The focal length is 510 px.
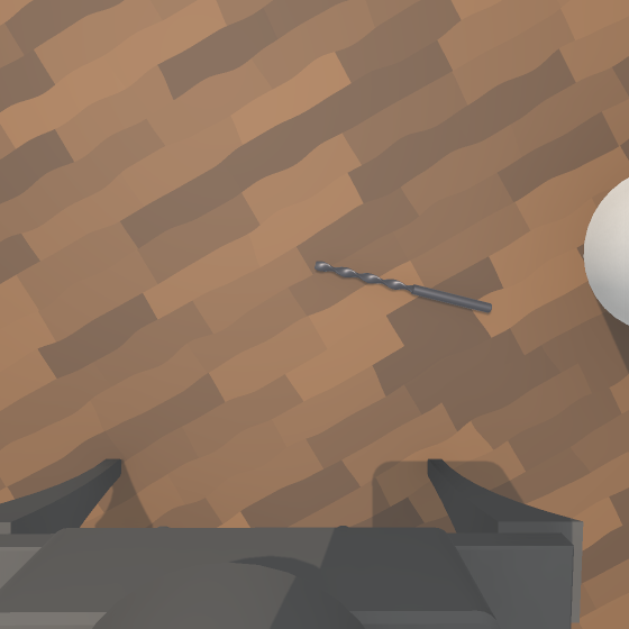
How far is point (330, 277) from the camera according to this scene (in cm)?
15.9

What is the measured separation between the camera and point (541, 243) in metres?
0.16

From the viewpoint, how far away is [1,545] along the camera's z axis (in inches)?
3.81

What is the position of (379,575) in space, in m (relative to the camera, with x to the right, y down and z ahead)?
(0.010, 0.041, 0.080)

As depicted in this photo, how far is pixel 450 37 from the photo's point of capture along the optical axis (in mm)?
154

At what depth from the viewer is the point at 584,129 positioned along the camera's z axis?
0.16 m

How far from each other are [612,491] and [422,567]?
11.7cm

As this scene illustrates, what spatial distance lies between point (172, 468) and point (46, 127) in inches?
4.39

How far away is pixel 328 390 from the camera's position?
16.2 cm

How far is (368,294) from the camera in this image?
0.16m

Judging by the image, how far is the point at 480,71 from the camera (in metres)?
0.15

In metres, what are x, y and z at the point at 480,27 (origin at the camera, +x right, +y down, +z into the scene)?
(0.050, -0.086, 0.154)

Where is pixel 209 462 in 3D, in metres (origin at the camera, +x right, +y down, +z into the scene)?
(-0.033, 0.047, 0.163)

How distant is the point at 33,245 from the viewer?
15.7cm
